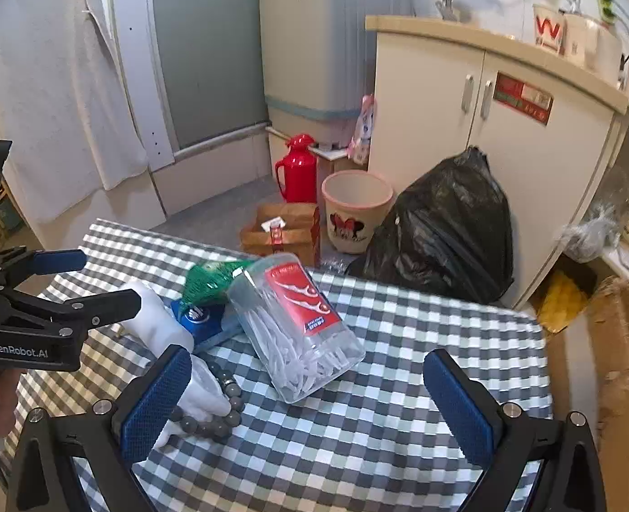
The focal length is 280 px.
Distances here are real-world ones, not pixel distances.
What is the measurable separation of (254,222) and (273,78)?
2.248 feet

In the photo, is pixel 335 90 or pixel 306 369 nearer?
pixel 306 369

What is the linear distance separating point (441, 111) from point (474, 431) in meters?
0.783

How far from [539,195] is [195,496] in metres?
0.792

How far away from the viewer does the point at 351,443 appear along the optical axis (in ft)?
0.520

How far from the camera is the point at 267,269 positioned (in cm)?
17.6

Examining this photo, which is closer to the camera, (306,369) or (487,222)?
(306,369)

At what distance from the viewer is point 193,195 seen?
4.096 feet

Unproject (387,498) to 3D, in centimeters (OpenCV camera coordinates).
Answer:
(4.9, 15.6, 12.6)

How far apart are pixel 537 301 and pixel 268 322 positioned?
3.012 feet

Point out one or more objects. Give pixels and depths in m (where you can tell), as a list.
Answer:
- open cardboard box (616, 349)
- white towel (54, 90)
- grey-and-white checked cloth (354, 438): 0.161 m
- top-loading washing machine (331, 45): 0.700 m

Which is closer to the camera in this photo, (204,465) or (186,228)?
(204,465)

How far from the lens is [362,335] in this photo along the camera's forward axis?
22.0cm

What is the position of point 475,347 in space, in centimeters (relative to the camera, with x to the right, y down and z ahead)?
(13.9, 7.6, 20.2)

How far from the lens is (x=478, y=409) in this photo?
0.065m

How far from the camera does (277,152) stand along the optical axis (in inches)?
49.65

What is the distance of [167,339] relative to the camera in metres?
0.169

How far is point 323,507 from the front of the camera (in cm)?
12.4
